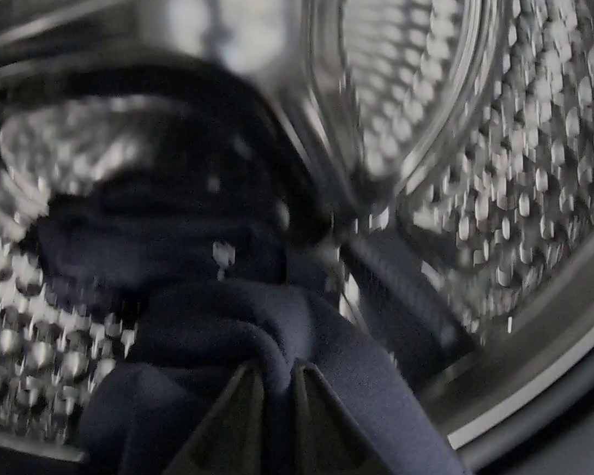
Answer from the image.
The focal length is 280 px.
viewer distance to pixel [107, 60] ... 0.134 metres
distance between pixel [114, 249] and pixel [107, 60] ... 0.144 metres
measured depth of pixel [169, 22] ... 0.129 metres
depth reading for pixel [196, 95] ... 0.171 metres
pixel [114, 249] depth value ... 0.204 metres
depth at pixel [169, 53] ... 0.143 metres
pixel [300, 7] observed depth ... 0.141 metres
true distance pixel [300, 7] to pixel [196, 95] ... 0.090 metres
